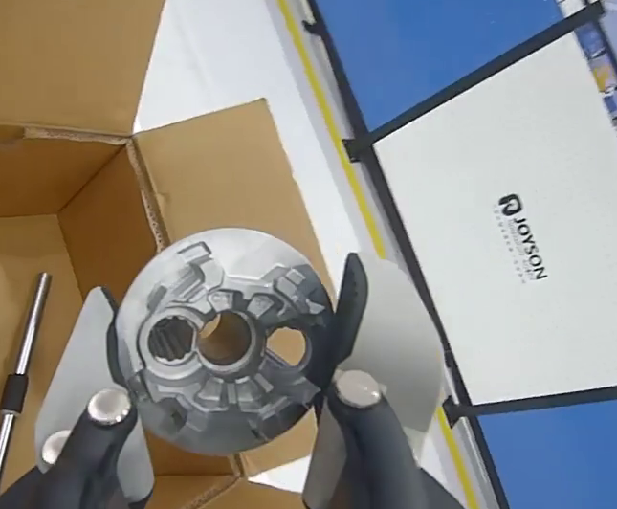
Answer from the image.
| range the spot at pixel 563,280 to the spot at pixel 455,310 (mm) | 474 |
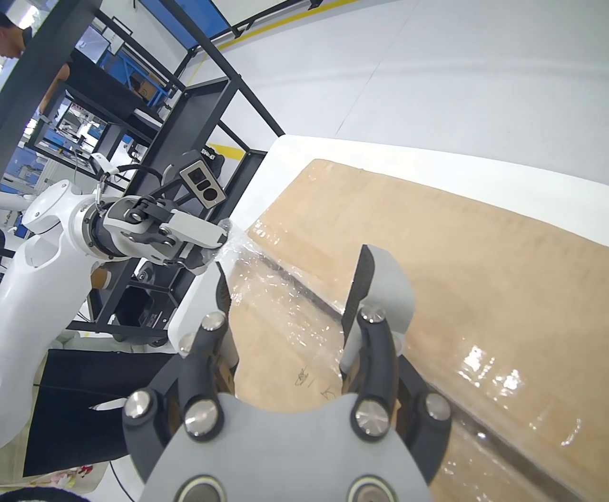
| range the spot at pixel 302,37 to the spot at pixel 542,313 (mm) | 2546 |
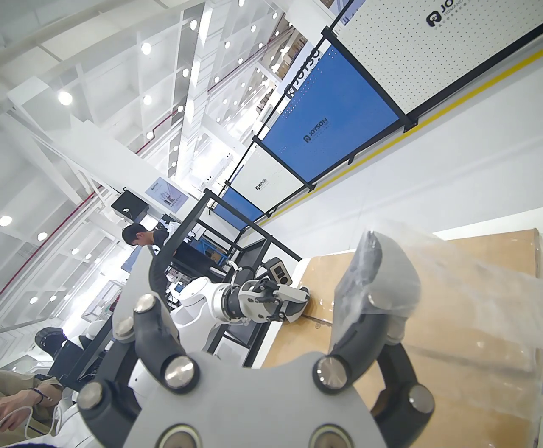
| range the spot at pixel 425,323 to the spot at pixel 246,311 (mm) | 249 |
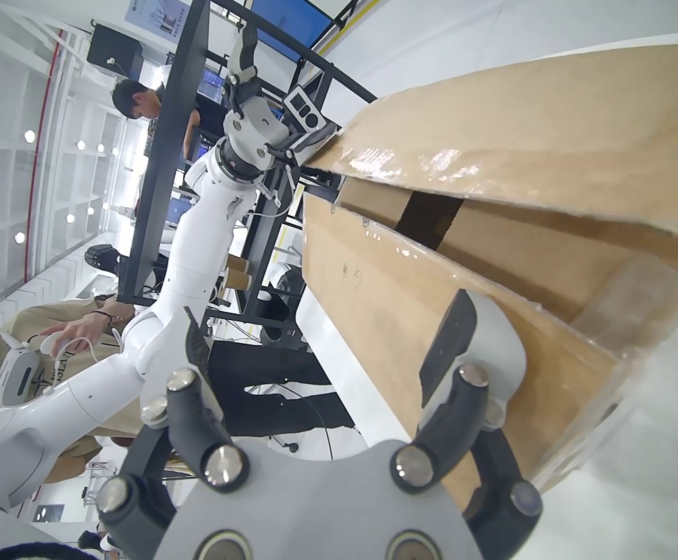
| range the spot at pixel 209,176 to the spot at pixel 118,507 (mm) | 398 |
